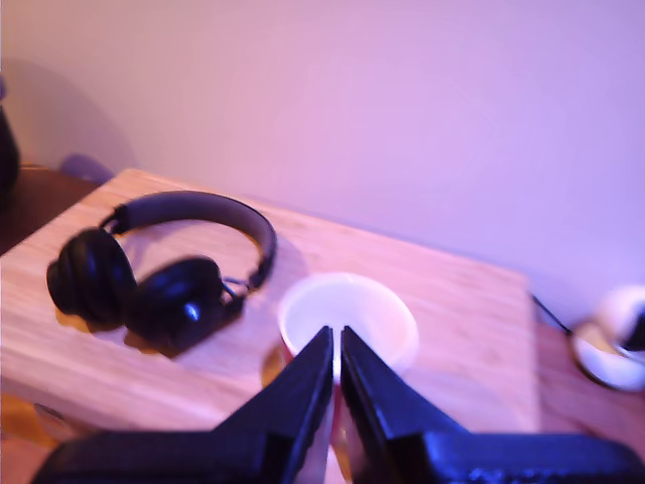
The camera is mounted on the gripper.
Need depth of pixel column 89, row 68 from the camera. Roughly is fine. I'd estimate 25 inches.
Need depth of pixel column 42, row 366 from the camera. Roughly is fine. I'd estimate 13 inches.
Need depth of pixel column 203, row 237 from the camera. Roughly is fine. I'd estimate 18 inches.
Need depth of pixel column 199, row 234 from the camera. Roughly is fine. I'd estimate 18 inches.
Need depth of pixel column 465, row 384 from the camera. Roughly is fine. I'd estimate 14 inches.
